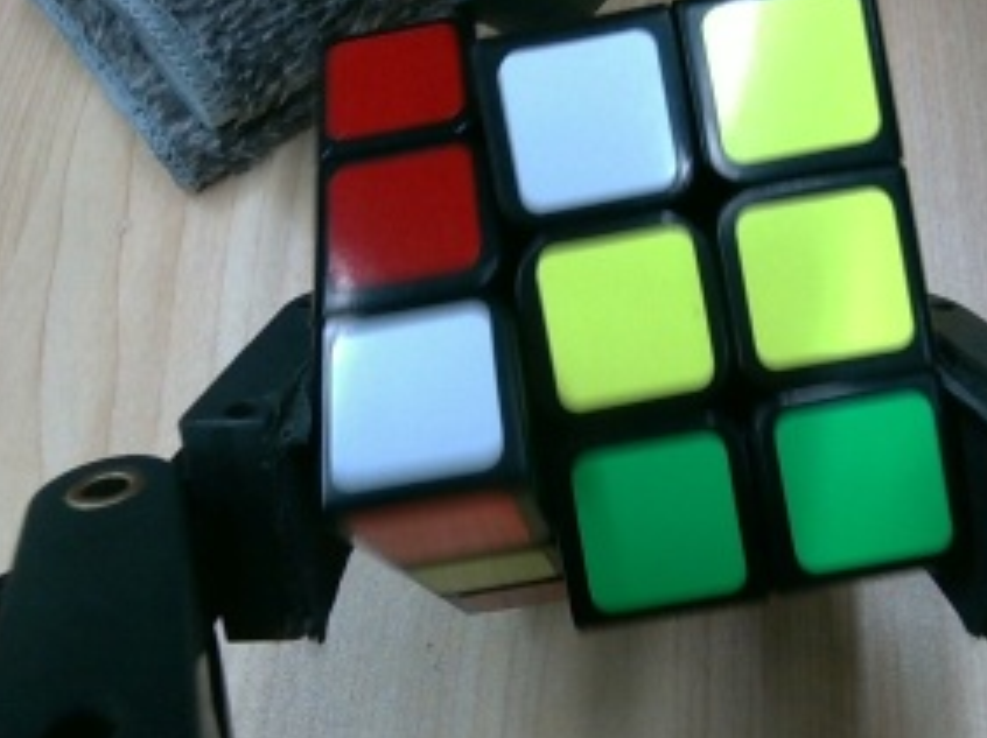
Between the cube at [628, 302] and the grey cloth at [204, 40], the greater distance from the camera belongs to the grey cloth.
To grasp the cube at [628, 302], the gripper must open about 1.3 centimetres.
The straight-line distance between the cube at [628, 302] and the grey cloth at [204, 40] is 11.5 centimetres.
